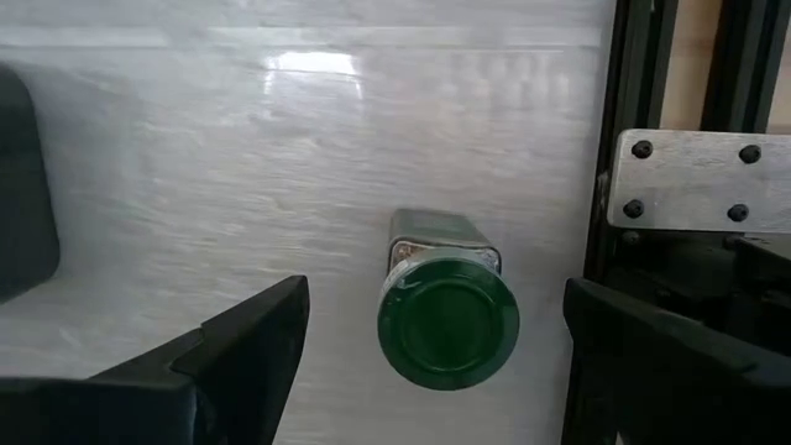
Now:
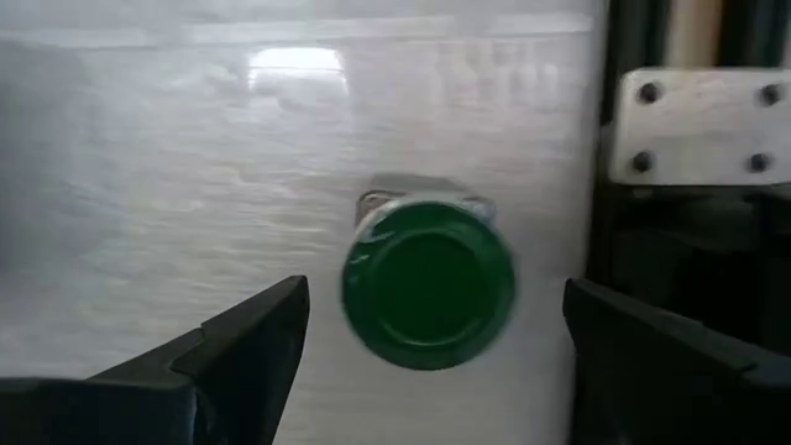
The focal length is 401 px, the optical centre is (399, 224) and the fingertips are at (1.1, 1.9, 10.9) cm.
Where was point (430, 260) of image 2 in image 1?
[449, 304]
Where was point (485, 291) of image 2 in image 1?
[493, 328]
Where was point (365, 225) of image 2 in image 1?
[398, 274]
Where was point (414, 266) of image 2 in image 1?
[437, 308]
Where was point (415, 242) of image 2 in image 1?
[438, 289]
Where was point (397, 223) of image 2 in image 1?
[424, 274]
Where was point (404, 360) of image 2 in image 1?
[427, 382]
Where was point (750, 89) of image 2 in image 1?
[733, 148]
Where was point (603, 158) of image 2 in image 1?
[601, 201]
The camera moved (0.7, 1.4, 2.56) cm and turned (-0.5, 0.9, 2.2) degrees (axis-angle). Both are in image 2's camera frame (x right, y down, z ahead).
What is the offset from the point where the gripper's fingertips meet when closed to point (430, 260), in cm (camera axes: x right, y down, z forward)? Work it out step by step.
Same point in image 1: (449, 304)
Lens distortion: small
Corrected for the turn = (449, 304) rotated by (0.5, -0.9, -2.2) degrees = (445, 298)
Shift in y = 298 - 260 = 38 px
Pixels from centre = 298 - 224 = 74 px
Depth = (focal length * move down - pixels from centre * move ahead) / shift = (401 * 1.4 - 74 * 2.56) / 38 = (561.4 - 189.44) / 38 = 371.96 / 38 = 9.8 cm
Right of the camera = (x - centre x) * depth / focal length = (430 - 399) * 9.8 / 401 = 0.8 cm
Down from the camera = (y - centre y) * depth / focal length = (260 - 224) * 9.8 / 401 = 0.9 cm
From the fingertips = (right, down, depth) - fingertips = (0.8, 0.9, 9.8) - (1.1, 1.9, 10.9) = (-0.3, -1.0, -1.1) cm
Would the fingertips close on that exact spot? maybe
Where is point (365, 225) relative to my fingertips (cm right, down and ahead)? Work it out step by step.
Same point in image 1: (398, 274)
Lens distortion: small
Corrected for the turn = (398, 274) rotated by (0.5, -0.9, -2.2) degrees = (394, 271)
Shift in y = 271 - 225 = 46 px
Pixels from centre = 271 - 224 = 47 px
Depth = (focal length * move down - pixels from centre * move ahead) / shift = (401 * 1.4 - 47 * 2.56) / 46 = (561.4 - 120.32) / 46 = 441.08 / 46 = 9.6 cm
Right of the camera = (x - centre x) * depth / focal length = (365 - 399) * 9.6 / 401 = -0.8 cm
Down from the camera = (y - centre y) * depth / focal length = (225 - 224) * 9.6 / 401 = 0.0 cm
From the fingertips = (right, down, depth) - fingertips = (-0.8, 0.0, 9.6) - (1.1, 1.9, 10.9) = (-1.9, -1.9, -1.3) cm
Would the fingertips close on that exact spot? no
